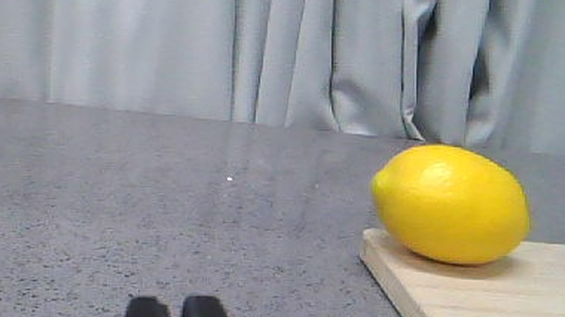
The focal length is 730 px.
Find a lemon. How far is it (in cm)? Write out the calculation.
Location: (451, 206)
Endpoints: (433, 257), (469, 150)
Size in the image = √((469 − 433)² + (257 − 150)²) = 113 px
Physical size ≈ 6.2 cm
Depth = focal length × physical size ÷ size in the image = 730 × 6.2 ÷ 113 = 40.1 cm
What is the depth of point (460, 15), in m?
0.74
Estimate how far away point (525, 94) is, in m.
0.80
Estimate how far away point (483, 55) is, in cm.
77.0
